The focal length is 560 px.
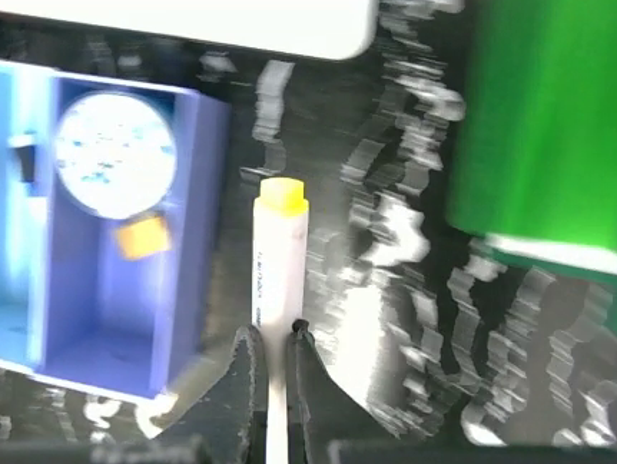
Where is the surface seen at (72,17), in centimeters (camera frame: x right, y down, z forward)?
(-13.6, -12.3, 32.3)

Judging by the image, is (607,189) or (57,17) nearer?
(607,189)

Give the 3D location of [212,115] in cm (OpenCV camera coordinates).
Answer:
(-5.2, -6.3, 30.6)

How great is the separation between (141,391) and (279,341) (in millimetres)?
191

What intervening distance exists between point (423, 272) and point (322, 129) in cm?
10.3

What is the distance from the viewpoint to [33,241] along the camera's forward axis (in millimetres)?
371

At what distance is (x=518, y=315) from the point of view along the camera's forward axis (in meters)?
0.328

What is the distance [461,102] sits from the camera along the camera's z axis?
12.53 inches

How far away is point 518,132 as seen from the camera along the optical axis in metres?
0.312

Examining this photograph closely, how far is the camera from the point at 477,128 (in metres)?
0.318

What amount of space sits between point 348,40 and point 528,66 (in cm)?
9.8

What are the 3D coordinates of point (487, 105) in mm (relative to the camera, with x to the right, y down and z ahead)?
(98, -69, 315)

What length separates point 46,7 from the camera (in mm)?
322

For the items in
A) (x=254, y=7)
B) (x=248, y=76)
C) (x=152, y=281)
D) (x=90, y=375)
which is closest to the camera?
(x=254, y=7)

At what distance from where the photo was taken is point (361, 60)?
12.78 inches

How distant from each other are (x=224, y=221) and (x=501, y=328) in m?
0.179

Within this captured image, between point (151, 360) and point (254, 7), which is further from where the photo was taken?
point (151, 360)

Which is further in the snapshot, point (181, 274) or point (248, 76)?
point (248, 76)

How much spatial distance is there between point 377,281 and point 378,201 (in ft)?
0.158

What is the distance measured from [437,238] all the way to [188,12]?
0.185m

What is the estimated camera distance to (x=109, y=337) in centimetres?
35.8

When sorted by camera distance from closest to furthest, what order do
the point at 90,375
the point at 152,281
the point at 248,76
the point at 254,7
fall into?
the point at 254,7 < the point at 90,375 < the point at 248,76 < the point at 152,281

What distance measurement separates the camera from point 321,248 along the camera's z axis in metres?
0.343
